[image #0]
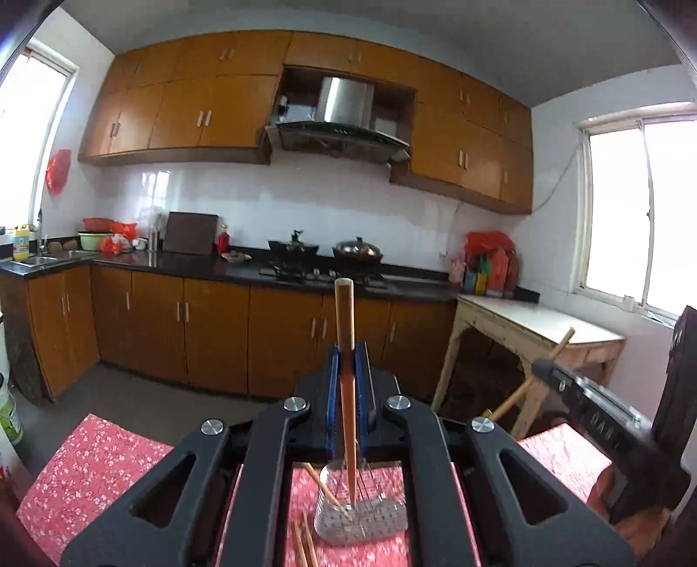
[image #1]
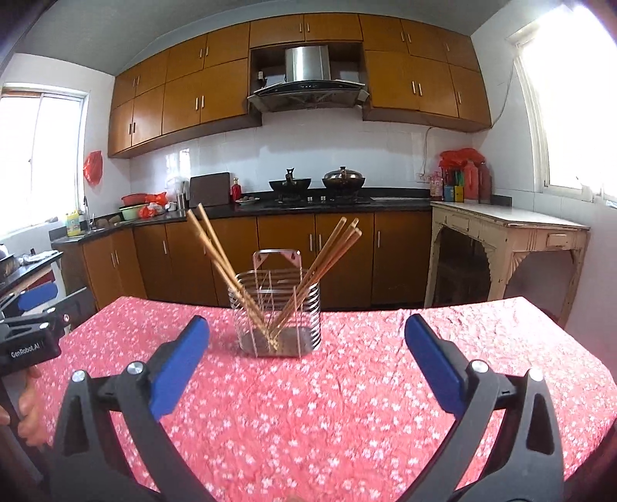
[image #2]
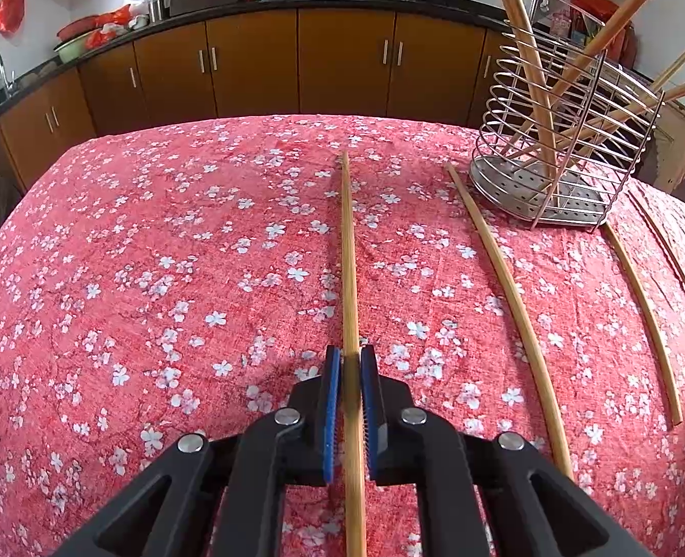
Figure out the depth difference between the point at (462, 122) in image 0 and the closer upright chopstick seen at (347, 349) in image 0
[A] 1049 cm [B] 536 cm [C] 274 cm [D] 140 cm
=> [D]
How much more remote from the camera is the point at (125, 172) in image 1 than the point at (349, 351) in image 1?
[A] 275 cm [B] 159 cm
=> [B]
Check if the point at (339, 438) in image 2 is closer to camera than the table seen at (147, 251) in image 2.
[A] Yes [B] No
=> [A]
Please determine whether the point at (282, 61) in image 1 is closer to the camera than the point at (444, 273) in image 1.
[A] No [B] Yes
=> [A]
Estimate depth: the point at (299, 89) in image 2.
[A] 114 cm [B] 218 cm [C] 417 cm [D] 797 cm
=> [A]
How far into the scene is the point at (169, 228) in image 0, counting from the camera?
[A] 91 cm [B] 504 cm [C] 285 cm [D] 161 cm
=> [D]
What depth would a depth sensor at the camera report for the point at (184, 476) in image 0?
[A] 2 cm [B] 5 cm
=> [B]
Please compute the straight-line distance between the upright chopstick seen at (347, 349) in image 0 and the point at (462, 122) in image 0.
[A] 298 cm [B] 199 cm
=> [B]
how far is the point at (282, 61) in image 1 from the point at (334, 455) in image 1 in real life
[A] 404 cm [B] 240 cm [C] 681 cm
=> [B]
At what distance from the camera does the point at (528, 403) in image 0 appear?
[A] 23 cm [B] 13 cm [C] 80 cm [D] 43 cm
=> [C]
